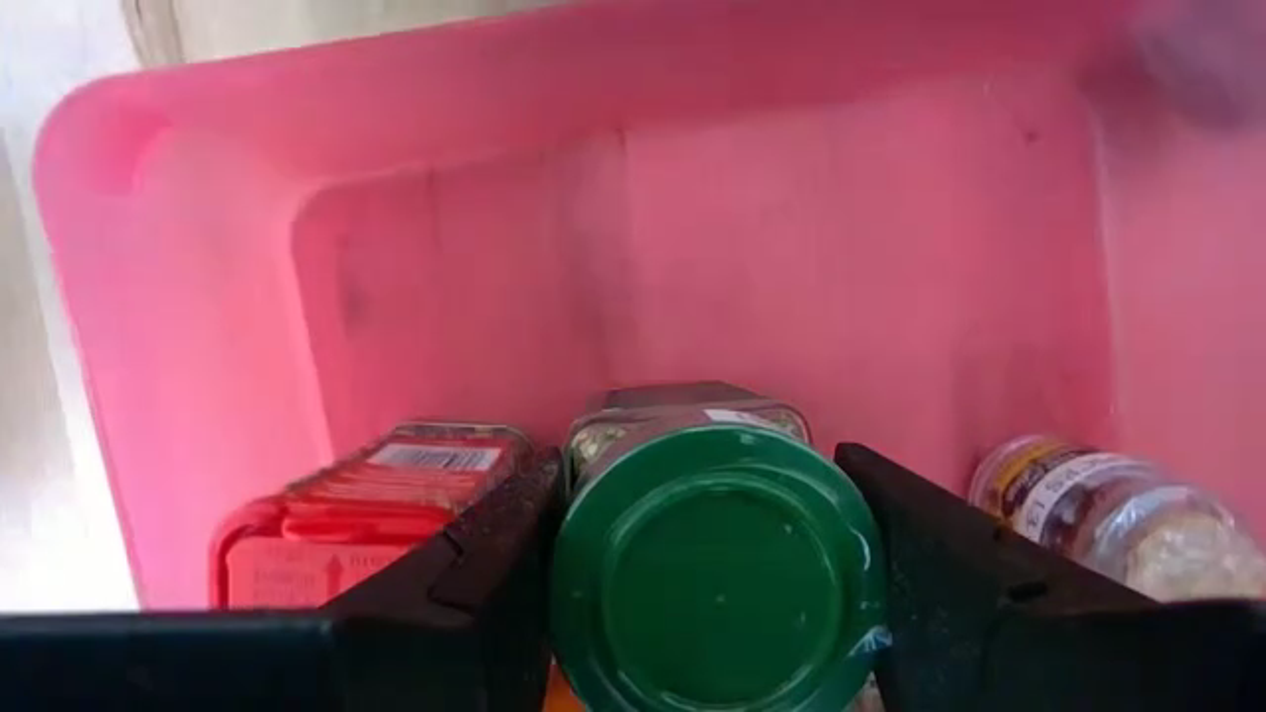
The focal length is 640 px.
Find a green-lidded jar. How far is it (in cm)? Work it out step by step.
Pixel: (719, 592)
Endpoints: (554, 559), (881, 559)
Size in pixels = 881 − 554 = 327 px
Real size ≈ 4.1 cm
Distance from the camera = focal length × real size ÷ size in pixels = 640 × 4.1 ÷ 327 = 8.0 cm
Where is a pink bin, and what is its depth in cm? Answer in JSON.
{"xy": [877, 208], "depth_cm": 18.3}
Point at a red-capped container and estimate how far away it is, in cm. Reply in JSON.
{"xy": [309, 540], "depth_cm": 10.9}
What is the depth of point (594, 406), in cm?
18.3
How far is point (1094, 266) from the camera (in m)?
0.18
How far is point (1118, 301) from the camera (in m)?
0.18
